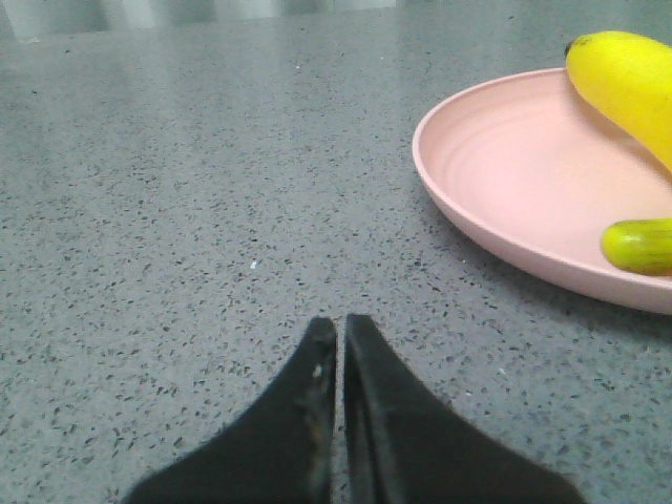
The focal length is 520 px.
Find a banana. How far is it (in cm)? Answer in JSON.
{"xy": [635, 246], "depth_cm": 15.9}
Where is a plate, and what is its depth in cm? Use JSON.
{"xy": [526, 168], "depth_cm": 26.7}
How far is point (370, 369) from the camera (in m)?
0.087
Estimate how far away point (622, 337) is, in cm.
17.6
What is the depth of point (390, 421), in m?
0.070
